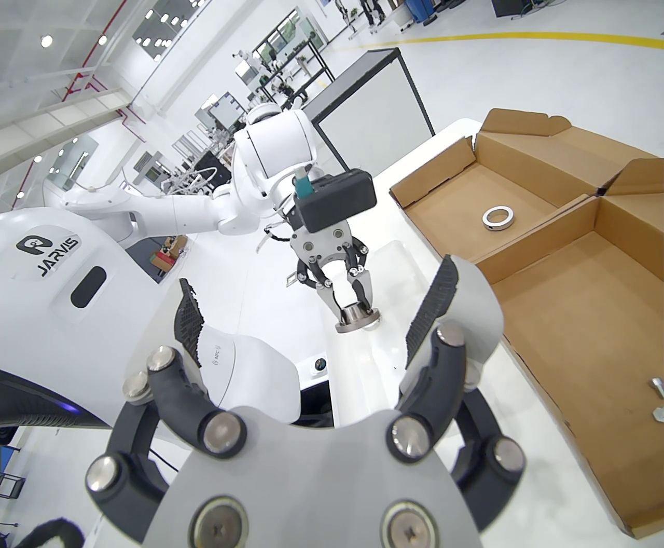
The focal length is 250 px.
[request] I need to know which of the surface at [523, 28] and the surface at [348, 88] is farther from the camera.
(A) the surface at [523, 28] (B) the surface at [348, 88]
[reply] A
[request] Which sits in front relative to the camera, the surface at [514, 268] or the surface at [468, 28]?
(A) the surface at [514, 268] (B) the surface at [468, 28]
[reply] A
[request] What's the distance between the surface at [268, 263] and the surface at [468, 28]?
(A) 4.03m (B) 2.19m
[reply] A
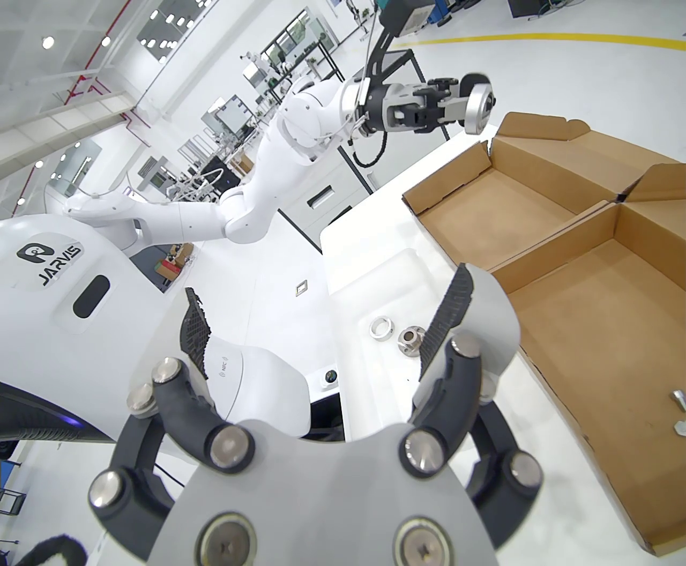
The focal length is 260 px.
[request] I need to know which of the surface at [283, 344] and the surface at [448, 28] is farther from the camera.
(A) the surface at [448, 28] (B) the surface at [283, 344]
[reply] A
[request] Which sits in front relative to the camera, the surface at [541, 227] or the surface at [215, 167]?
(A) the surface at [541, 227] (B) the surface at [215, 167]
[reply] A
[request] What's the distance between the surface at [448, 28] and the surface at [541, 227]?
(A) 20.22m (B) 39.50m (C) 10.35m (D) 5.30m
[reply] D
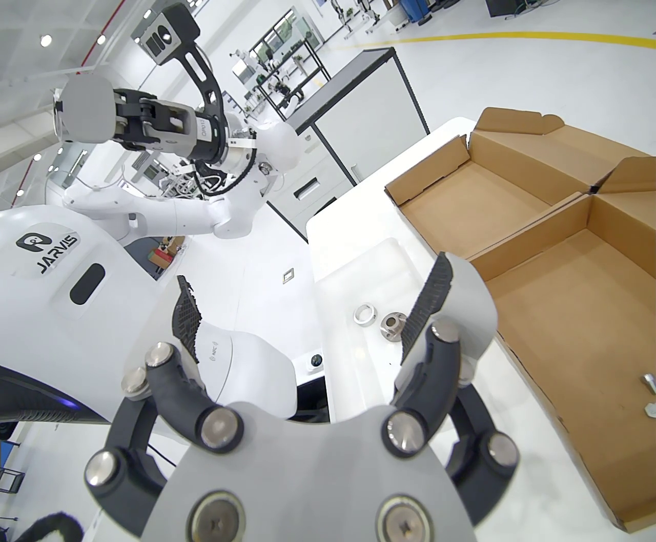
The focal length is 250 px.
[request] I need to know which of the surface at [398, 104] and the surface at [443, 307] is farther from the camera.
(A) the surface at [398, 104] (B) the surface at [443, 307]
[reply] A
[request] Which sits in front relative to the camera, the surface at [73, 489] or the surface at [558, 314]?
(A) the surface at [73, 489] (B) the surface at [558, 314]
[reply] B
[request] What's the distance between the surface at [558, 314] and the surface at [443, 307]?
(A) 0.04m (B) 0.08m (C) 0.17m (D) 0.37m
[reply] D
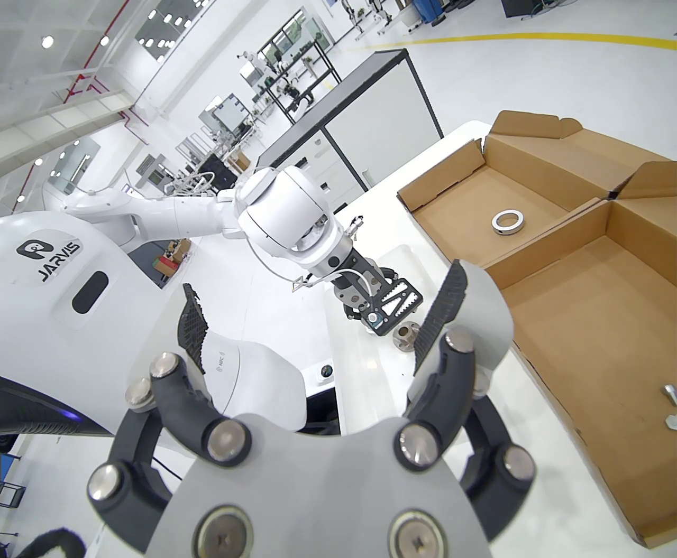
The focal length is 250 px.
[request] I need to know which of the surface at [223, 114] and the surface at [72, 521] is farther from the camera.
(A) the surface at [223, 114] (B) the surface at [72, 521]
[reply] A
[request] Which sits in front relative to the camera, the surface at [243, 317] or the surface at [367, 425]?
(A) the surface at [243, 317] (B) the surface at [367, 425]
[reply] B
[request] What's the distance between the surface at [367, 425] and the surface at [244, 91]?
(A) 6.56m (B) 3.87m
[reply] A
